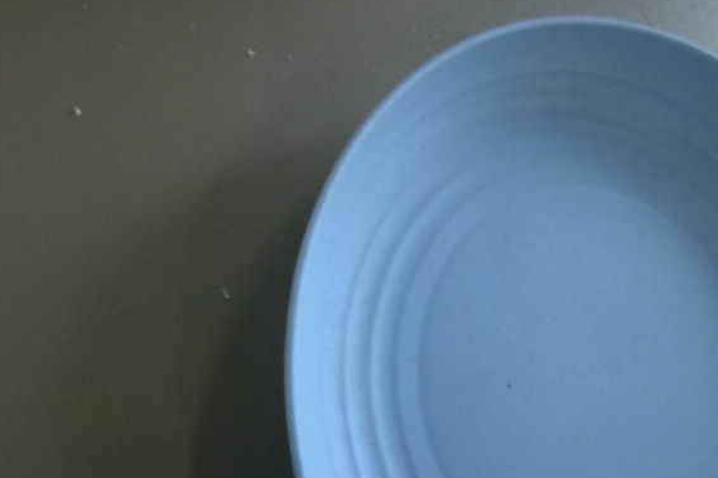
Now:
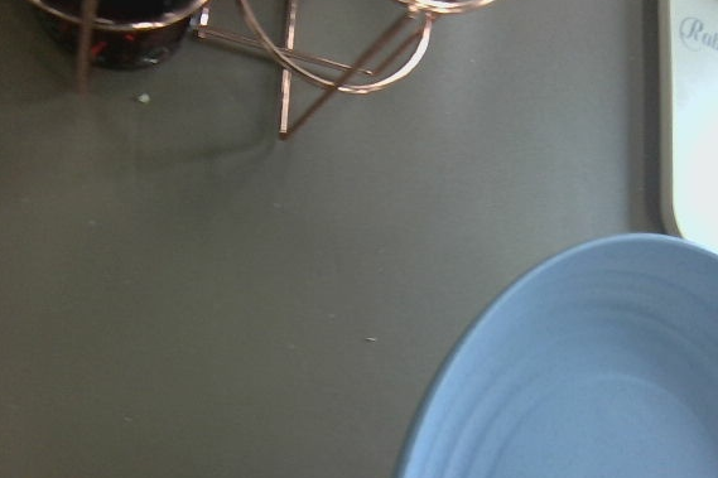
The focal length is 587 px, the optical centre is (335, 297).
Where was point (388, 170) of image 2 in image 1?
out of view
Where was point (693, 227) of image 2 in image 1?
out of view
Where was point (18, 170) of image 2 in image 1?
out of view
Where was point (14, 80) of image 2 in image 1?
out of view
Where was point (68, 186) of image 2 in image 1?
out of view
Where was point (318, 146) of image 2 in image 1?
out of view
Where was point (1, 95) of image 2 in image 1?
out of view
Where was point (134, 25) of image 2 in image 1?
out of view
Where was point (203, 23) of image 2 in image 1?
out of view
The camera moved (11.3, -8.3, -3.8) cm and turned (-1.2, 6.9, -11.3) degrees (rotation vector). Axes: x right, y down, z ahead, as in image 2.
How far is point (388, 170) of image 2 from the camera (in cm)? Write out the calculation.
Match in image 1: out of view, so can't triangulate
Estimated depth: about 30.5 cm
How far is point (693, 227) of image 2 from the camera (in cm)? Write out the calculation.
Match in image 1: out of view, so can't triangulate
Estimated depth: about 40.3 cm
